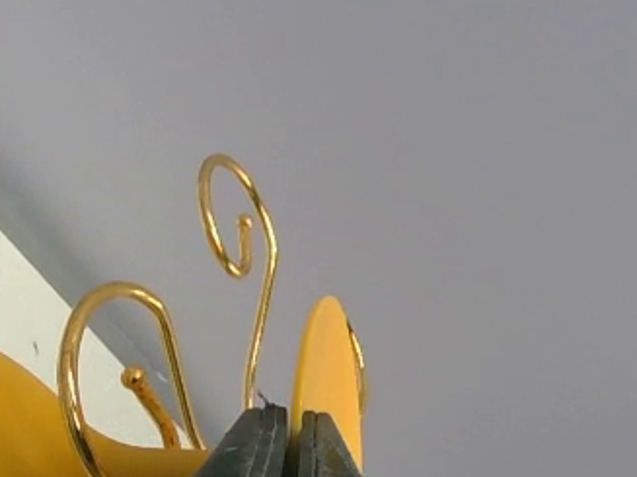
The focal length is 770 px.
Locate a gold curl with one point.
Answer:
(112, 291)

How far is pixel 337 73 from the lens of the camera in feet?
1.99

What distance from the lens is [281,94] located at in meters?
0.62

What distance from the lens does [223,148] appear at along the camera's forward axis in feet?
2.15

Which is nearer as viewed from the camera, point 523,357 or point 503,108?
point 503,108

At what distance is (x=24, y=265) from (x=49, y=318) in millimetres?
52

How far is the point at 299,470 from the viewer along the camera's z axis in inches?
4.25

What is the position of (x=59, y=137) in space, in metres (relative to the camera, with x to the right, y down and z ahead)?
(-0.218, -0.084, 0.657)

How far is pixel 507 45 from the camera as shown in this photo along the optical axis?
58.3 centimetres

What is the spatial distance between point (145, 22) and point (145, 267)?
24.4cm

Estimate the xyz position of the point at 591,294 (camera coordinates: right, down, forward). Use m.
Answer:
(0.263, 0.055, 0.731)

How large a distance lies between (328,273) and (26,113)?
11.72 inches

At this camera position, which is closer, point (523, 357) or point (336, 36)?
point (336, 36)

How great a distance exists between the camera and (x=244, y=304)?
767mm

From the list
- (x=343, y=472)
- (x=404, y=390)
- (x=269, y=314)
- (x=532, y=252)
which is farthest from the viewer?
(x=404, y=390)

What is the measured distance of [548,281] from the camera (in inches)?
28.49

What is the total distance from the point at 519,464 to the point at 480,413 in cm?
11.7

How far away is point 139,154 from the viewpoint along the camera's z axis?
0.66 metres
